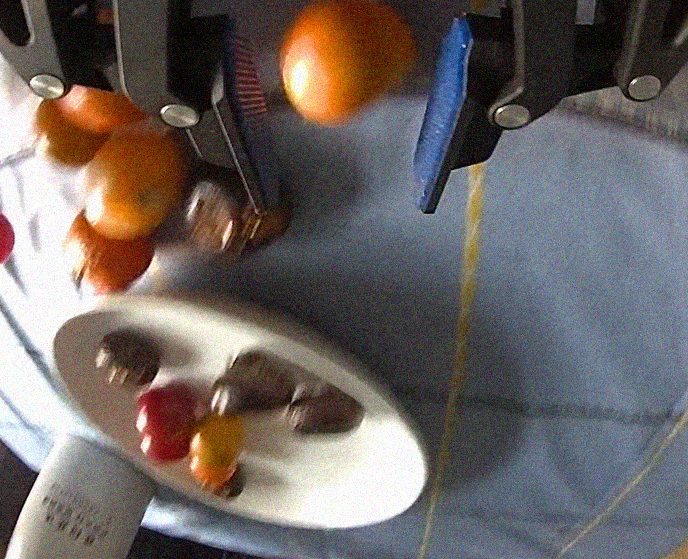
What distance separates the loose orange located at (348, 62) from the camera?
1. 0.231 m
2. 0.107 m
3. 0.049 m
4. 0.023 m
2.
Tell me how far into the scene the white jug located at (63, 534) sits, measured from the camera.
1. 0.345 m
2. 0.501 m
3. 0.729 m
1.
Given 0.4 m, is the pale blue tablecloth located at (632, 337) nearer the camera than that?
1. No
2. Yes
2.
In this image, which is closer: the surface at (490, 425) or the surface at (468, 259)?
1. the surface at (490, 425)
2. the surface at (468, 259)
2.
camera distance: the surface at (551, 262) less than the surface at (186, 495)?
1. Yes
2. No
1.
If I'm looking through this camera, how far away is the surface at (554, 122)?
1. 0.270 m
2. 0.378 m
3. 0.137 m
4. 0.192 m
3.
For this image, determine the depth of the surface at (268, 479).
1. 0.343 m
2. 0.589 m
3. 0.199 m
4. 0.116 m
1.
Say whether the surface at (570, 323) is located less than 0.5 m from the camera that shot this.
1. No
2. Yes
2.
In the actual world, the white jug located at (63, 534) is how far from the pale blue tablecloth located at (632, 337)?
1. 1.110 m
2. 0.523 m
2.
